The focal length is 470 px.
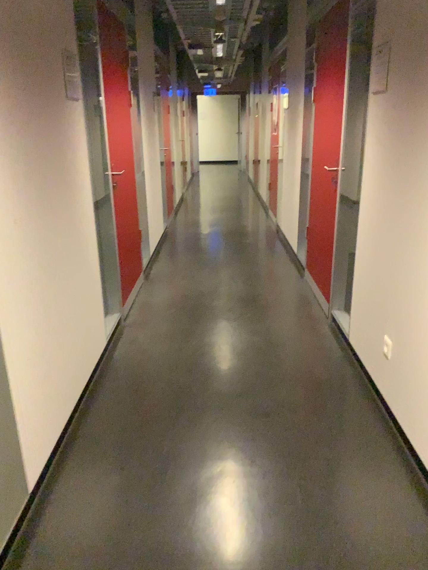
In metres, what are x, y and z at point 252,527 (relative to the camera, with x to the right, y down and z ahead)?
(0.14, 0.88, 1.68)

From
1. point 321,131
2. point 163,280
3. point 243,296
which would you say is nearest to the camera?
point 321,131

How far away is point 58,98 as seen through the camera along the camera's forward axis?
82.8 inches

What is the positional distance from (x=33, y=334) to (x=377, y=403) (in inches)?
65.6

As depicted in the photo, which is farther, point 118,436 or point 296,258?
point 296,258

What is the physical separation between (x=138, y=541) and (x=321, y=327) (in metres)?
2.00

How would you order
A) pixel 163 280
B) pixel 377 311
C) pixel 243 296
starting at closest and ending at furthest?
pixel 377 311 < pixel 243 296 < pixel 163 280

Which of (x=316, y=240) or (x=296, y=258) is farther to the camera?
(x=296, y=258)

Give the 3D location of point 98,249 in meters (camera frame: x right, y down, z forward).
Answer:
(-0.70, -0.18, 2.87)

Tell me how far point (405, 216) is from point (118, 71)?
239 cm

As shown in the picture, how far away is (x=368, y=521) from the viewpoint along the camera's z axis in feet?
5.60

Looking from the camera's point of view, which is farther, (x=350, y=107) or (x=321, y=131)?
(x=321, y=131)

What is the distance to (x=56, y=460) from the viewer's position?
2.02m

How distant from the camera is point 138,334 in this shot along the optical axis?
10.7 ft

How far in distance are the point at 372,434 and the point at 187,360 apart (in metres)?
1.15

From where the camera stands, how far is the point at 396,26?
1991mm

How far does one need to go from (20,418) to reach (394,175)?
5.93 feet

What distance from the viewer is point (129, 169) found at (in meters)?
3.66

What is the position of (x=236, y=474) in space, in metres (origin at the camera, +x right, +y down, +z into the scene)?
(0.09, 0.80, 1.93)

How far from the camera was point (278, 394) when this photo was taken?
2.51 meters

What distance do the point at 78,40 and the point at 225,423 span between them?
2.06 m

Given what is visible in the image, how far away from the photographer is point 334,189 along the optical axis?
3.39 metres

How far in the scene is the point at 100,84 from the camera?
289 centimetres
